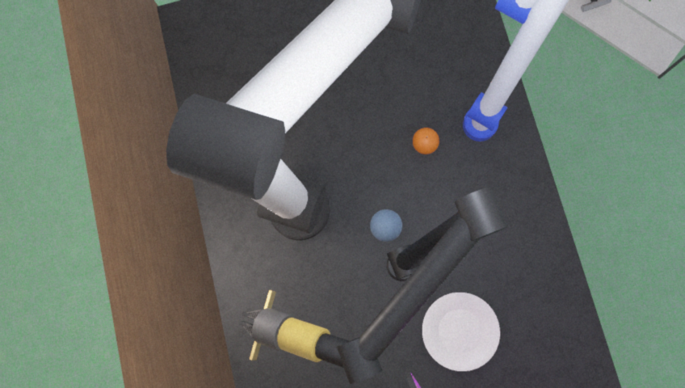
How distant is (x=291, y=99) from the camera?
81.1 cm

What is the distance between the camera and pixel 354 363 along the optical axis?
3.002ft

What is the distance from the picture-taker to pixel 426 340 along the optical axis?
136.6 cm

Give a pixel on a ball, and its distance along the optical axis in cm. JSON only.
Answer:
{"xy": [386, 225], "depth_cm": 135.9}

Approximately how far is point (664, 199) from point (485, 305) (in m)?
1.242

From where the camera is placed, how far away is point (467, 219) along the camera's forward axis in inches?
32.50

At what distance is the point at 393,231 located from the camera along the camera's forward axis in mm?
1365

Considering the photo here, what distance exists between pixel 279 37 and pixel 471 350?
0.884m

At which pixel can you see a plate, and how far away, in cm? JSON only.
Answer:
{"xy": [460, 331], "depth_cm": 137.6}

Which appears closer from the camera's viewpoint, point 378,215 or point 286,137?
point 378,215

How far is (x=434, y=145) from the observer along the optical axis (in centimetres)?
141.1

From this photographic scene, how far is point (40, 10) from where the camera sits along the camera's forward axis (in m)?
2.536

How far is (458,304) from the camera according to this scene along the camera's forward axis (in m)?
1.382

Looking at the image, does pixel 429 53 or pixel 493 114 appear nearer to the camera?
pixel 493 114

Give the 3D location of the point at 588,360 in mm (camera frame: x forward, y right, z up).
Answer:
(1352, 546, -370)

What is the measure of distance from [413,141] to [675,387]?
4.763ft

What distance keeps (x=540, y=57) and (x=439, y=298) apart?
1.360m

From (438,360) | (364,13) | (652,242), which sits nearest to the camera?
(364,13)

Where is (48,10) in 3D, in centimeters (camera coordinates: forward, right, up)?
(253.3, -122.1, 76.1)
